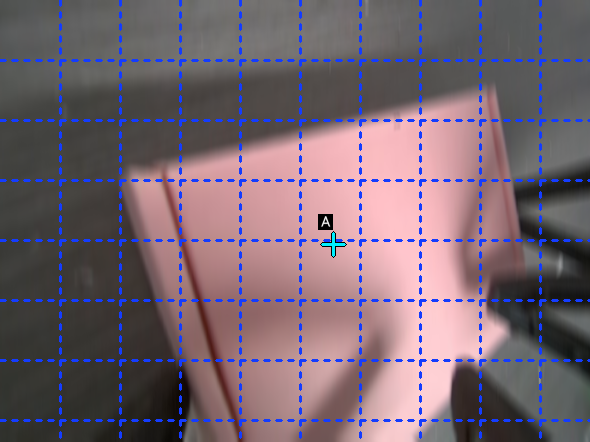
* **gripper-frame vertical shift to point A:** 0.030 m up
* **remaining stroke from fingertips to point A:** 0.021 m
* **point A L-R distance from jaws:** 0.006 m to the right
